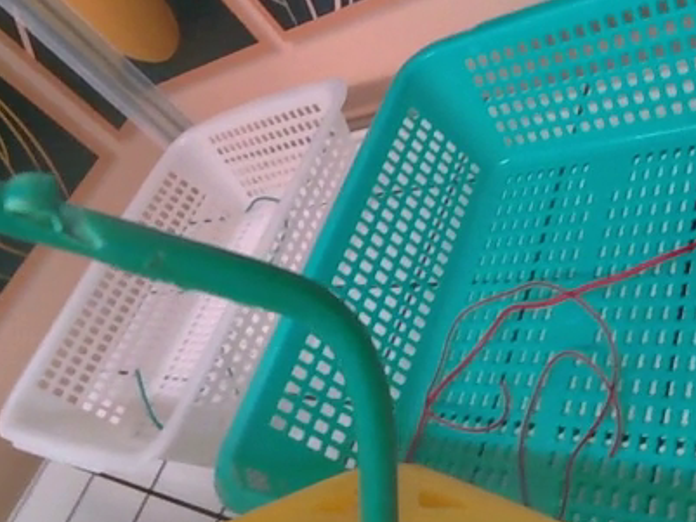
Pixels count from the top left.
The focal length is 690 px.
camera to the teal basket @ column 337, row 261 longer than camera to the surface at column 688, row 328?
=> Yes.
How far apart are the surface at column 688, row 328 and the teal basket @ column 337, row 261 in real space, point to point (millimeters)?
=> roughly 206 mm
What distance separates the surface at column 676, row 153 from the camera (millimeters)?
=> 435 mm.
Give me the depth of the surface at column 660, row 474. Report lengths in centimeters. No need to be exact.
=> That's 33 cm.
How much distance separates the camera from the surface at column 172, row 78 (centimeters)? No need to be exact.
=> Somewhere near 85 cm.
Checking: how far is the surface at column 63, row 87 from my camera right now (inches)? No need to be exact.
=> Estimated at 33 in.
